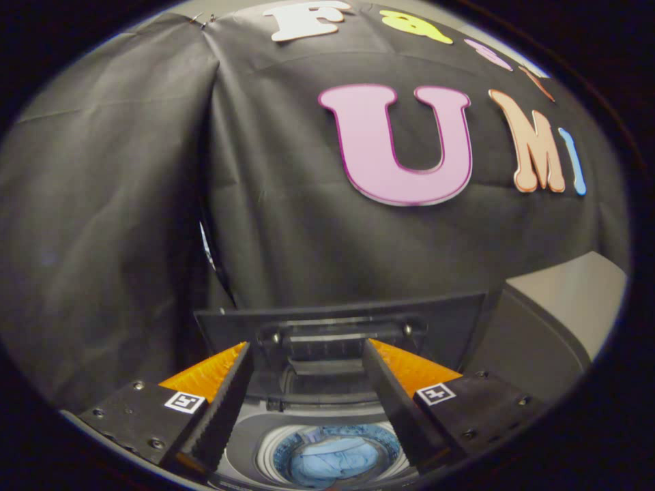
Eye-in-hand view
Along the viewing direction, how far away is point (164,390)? 54 mm.
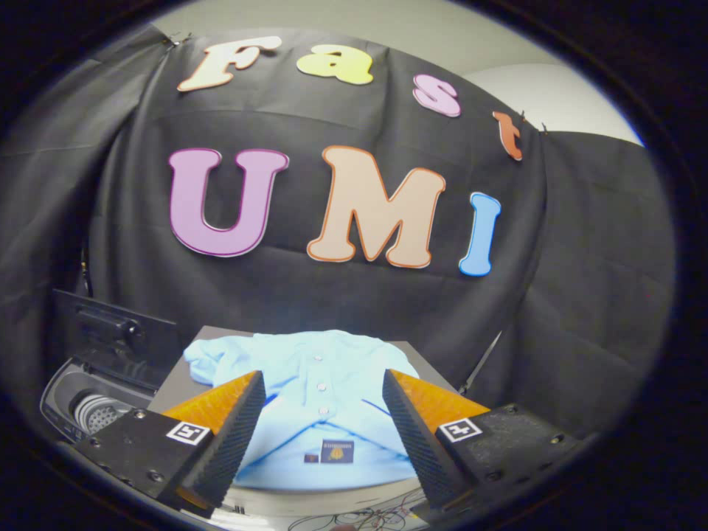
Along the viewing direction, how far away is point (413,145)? 542 mm.
